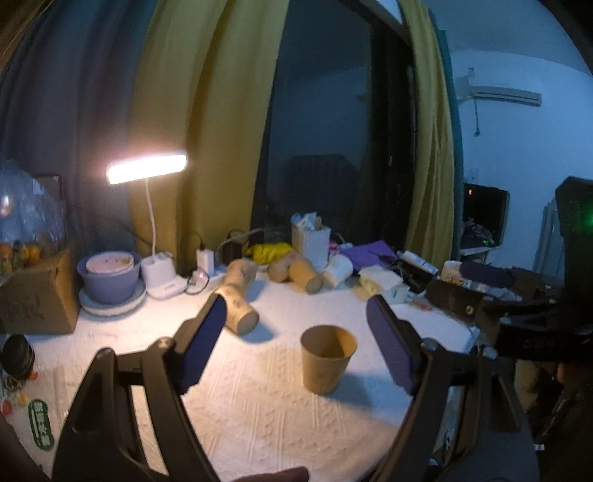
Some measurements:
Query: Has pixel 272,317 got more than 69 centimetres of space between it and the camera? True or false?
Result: false
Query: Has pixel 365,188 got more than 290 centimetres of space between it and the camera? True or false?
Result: false
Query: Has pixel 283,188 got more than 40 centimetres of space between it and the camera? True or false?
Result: true
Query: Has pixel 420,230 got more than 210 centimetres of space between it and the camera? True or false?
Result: false
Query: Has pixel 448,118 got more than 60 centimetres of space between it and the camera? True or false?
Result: true
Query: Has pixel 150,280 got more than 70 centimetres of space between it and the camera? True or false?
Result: false
